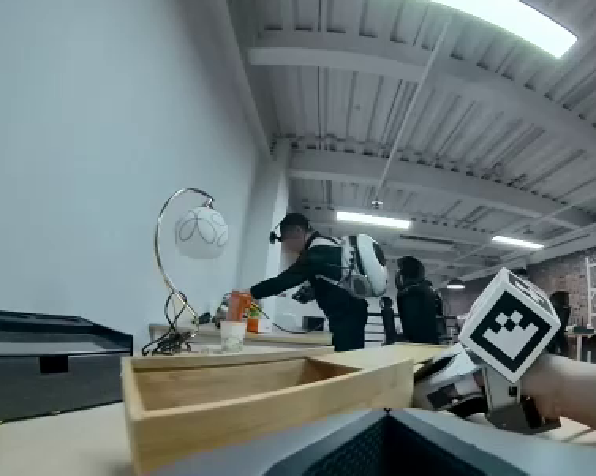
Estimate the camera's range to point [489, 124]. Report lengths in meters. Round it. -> The estimated depth of point [489, 124] from the camera is 2.23 m.
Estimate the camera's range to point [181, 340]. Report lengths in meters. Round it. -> The estimated depth of point [181, 340] from the camera is 0.55 m.
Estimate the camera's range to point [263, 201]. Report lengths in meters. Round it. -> The estimated depth of point [263, 201] from the camera is 3.24 m.
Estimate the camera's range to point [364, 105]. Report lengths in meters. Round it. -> The estimated depth of point [364, 105] from the camera is 2.75 m.
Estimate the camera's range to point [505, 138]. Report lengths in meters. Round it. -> The estimated depth of point [505, 138] from the camera is 2.28 m.
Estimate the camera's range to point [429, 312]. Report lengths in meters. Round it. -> The estimated depth of point [429, 312] from the camera is 1.18 m.
